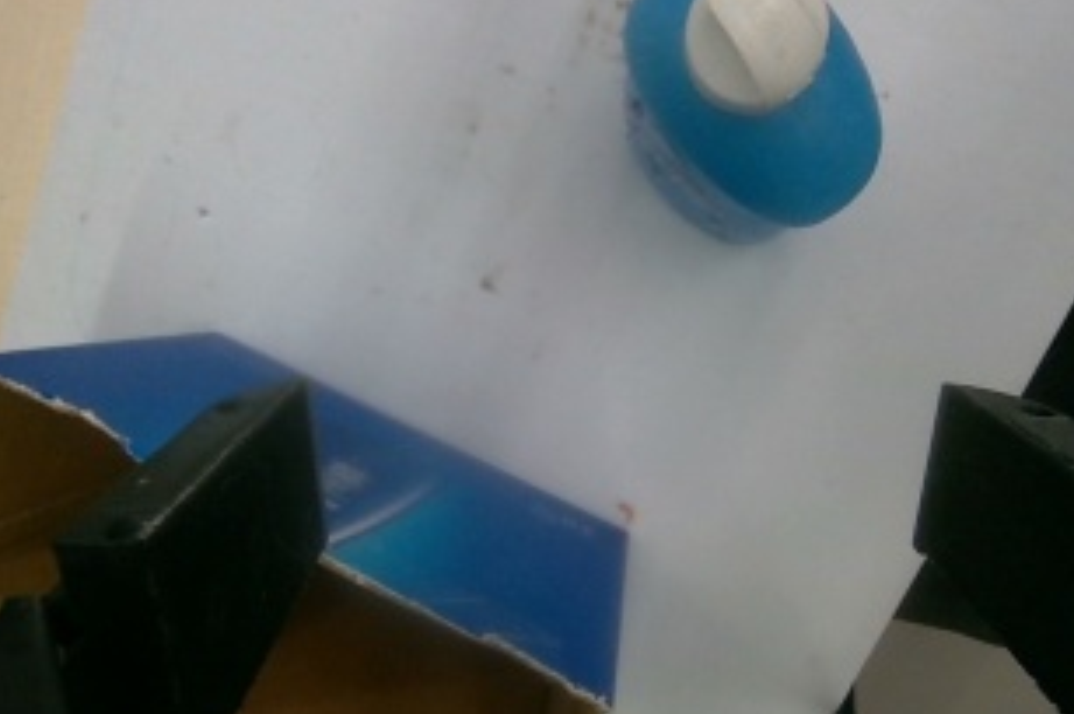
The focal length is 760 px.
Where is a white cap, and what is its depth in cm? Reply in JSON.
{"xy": [760, 15], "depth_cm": 16.6}
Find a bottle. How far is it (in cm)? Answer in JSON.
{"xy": [753, 113], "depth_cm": 18.6}
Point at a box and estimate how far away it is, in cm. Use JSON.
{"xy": [428, 698], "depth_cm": 39.4}
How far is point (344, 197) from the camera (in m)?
0.384
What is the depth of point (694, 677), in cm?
40.8
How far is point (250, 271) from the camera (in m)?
0.397
